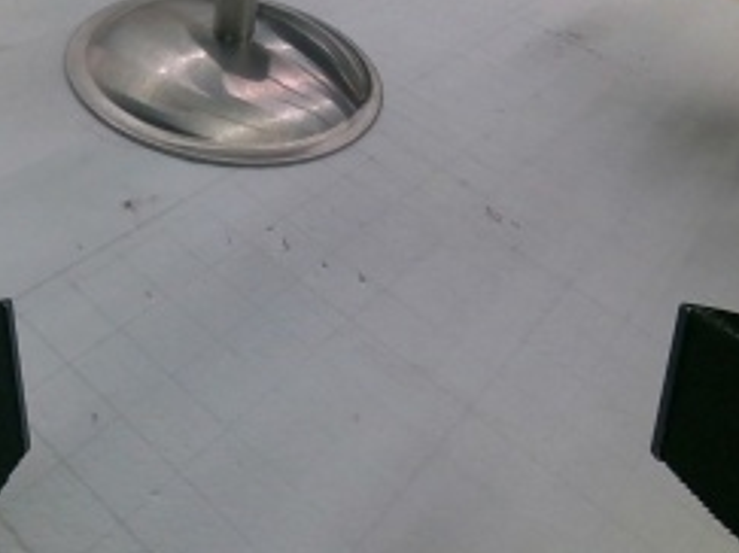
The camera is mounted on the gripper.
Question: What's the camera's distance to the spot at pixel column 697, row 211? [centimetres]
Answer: 32.3

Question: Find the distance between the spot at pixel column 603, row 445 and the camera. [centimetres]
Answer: 21.7

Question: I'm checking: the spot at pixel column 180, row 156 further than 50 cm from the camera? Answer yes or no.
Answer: No

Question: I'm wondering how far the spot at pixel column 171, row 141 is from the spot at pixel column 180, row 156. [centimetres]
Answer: 0.7

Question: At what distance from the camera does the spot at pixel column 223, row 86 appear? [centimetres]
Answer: 29.4

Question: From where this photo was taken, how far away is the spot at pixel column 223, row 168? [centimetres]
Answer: 26.0

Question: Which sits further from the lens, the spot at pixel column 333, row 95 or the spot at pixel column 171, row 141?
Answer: spot at pixel column 333, row 95

